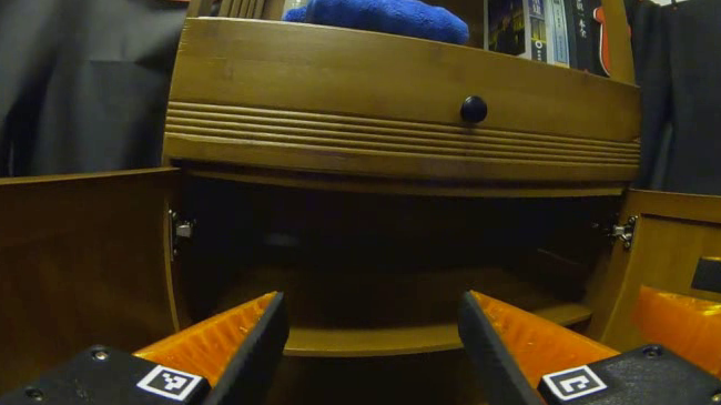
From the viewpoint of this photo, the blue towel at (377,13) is 11.5 in away.
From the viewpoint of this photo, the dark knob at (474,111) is 11.3 in away.
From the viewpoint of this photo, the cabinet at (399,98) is 11.3 in away.
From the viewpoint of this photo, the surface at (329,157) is 11.3 in away.
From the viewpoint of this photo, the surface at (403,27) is 11.8 in away.
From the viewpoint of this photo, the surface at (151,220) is 9.6 in away.
